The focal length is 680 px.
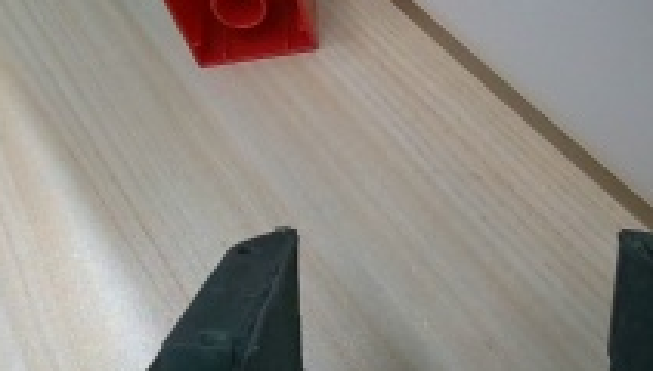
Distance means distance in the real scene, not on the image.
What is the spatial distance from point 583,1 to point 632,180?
37 millimetres

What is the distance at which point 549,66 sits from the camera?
0.129 meters

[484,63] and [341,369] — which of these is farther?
[484,63]

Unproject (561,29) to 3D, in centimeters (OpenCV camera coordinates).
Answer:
(4.2, -2.8, 11.9)

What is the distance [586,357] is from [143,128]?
11.8 cm

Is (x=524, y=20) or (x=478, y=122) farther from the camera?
(x=478, y=122)

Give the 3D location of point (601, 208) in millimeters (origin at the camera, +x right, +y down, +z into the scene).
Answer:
(58, 5, 137)

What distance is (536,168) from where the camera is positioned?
0.146 meters

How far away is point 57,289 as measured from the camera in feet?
0.508

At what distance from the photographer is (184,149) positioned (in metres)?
0.168

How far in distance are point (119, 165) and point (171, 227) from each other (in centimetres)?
2.4

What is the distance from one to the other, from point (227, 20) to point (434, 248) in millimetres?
75

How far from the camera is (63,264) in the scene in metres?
0.158

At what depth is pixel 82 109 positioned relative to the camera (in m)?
0.183

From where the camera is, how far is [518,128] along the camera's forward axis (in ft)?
0.500

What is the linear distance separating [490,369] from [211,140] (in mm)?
86

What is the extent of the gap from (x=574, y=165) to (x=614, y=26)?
0.044 metres

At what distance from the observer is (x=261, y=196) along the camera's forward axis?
157mm

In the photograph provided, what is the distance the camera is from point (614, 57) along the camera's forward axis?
11.0cm

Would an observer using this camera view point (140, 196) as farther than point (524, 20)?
Yes

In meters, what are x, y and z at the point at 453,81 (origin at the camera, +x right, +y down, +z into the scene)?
(0.031, -0.025, 0.163)
